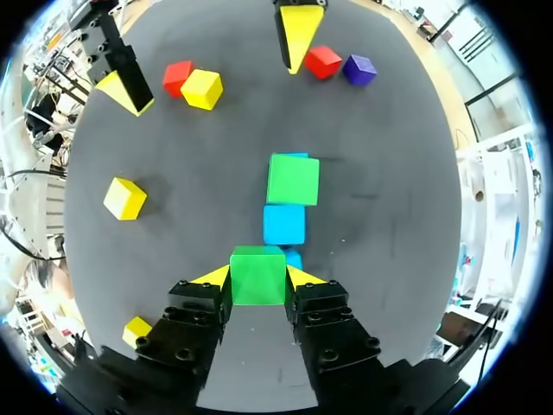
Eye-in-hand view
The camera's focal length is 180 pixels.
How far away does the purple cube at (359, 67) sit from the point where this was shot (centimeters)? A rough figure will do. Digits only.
15

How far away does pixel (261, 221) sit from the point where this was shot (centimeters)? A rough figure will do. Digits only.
17

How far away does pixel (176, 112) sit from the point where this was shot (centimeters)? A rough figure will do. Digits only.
17

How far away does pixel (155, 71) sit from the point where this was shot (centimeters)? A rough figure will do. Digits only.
17

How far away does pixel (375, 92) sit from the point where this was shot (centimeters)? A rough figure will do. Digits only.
18

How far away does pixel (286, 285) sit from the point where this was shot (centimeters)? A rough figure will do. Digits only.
9

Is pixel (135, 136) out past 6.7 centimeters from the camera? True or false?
True

